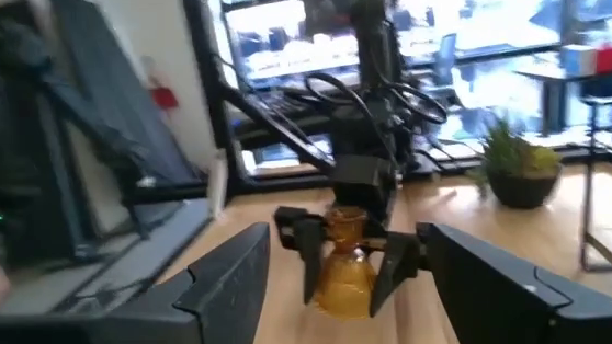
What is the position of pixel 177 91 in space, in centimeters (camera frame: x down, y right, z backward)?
(-71.0, -113.3, -317.9)

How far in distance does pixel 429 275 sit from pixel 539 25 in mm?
3535

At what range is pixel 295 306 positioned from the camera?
0.400 m

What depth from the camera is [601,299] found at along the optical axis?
0.059 meters

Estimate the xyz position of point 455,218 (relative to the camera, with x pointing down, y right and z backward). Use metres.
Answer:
(0.070, 0.226, -0.525)

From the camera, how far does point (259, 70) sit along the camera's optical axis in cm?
342.1

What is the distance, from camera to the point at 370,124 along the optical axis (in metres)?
0.385

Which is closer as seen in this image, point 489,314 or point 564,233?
point 489,314

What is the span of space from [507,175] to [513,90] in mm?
3208

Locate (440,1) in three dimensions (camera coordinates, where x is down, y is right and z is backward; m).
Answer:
(-1.553, 1.225, -3.183)

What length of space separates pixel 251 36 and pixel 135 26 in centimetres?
98.8

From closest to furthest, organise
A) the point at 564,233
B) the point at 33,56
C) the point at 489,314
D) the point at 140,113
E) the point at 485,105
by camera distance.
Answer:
the point at 489,314, the point at 564,233, the point at 33,56, the point at 140,113, the point at 485,105

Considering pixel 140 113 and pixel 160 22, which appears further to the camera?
pixel 160 22

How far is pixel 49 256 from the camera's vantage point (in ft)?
2.022

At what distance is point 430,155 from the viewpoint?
73.6cm

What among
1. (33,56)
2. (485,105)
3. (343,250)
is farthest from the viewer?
(485,105)

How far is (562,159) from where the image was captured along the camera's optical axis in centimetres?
63.5

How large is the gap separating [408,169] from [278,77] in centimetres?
286.1

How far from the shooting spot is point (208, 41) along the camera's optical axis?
0.692 meters

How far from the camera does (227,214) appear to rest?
2.300 feet

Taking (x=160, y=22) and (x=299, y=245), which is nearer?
(x=299, y=245)

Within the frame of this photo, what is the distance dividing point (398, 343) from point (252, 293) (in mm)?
289

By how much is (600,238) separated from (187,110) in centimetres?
324.0
